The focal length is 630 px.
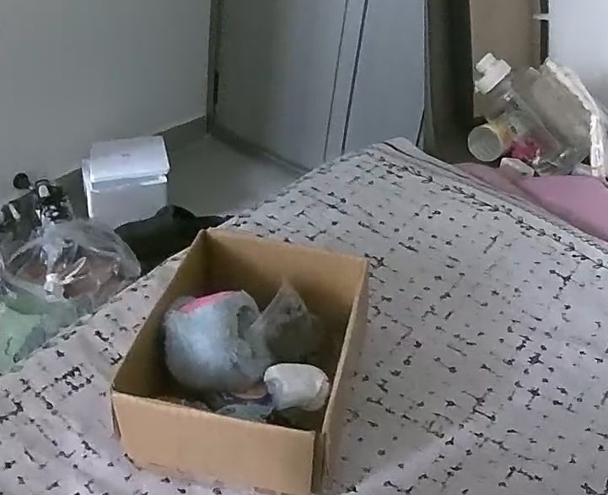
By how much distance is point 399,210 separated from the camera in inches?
30.24

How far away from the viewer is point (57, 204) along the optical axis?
1389mm

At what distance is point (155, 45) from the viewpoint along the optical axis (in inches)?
64.22

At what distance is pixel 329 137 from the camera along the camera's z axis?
65.47 inches

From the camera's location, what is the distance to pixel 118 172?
1456 mm

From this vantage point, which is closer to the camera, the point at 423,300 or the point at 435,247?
the point at 423,300

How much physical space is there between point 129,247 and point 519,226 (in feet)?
2.824

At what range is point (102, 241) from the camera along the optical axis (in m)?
1.284

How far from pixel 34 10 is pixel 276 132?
0.766 metres

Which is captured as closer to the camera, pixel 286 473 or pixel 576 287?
pixel 286 473

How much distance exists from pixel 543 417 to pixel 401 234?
28.5 centimetres

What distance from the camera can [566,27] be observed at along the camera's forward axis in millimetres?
1143

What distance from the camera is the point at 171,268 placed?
0.652 metres

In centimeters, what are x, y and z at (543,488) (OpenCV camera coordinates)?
(18.9, 18.6, 44.4)

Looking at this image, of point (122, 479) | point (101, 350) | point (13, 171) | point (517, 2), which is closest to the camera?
point (122, 479)

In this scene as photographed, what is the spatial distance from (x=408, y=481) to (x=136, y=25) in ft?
4.718

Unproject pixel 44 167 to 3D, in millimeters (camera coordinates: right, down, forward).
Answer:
(-662, -223, 1510)
